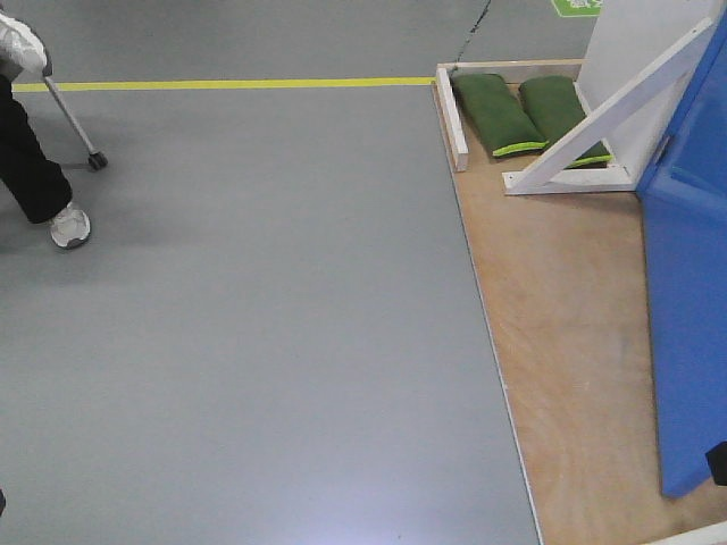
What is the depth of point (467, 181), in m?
1.863
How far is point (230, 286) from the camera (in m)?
1.625
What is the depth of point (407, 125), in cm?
211.5
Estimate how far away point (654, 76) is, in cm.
151.2
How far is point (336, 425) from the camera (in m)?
1.352
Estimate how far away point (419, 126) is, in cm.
208.9
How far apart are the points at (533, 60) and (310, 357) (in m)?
1.527
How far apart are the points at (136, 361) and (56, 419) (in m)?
0.225
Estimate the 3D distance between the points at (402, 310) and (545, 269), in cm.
44.4
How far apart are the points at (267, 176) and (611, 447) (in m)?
1.331
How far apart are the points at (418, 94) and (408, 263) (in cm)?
85.6
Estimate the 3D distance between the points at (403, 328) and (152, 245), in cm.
82.9
